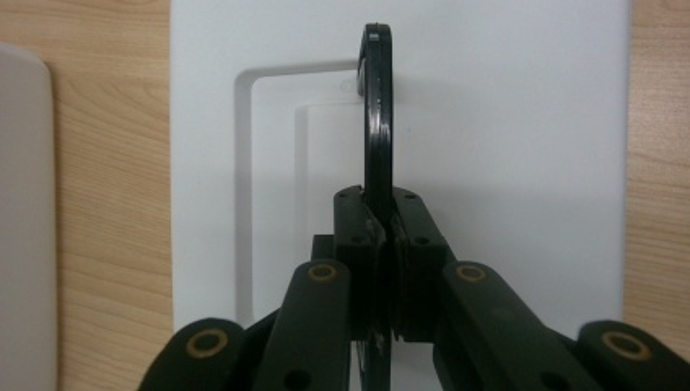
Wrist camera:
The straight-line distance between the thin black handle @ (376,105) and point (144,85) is 165 millimetres.
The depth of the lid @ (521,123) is 127 millimetres.
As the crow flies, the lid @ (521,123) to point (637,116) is 56 millimetres.
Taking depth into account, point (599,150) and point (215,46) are 158 millimetres apart.
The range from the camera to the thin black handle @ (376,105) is 87 millimetres.
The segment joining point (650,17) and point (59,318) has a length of 339 millimetres.
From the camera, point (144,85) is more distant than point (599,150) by 69 millimetres.
